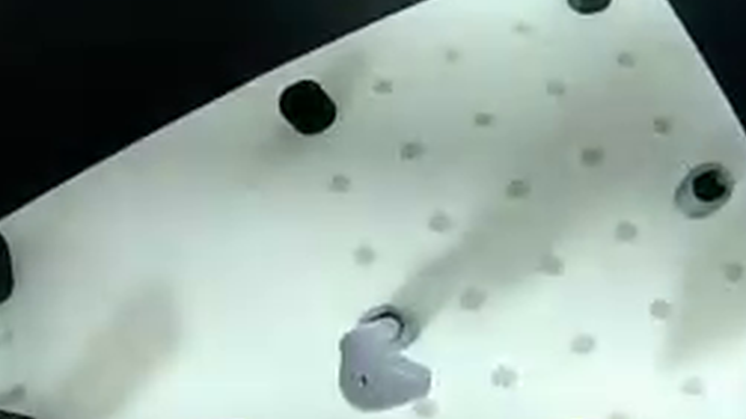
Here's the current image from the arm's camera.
Prompt: Can you tell whether the loose grey earbud at column 378, row 364 is broader than 3 centimeters? True or false?
Response: false

Prompt: Report the depth value at the white board at column 524, row 173. Report lengths in centimetres. A rough figure will do.
Response: 15 centimeters

Prompt: What depth does the camera see the loose grey earbud at column 378, row 364 at? Report lengths in centimetres. A rough figure will do.
Response: 12 centimeters

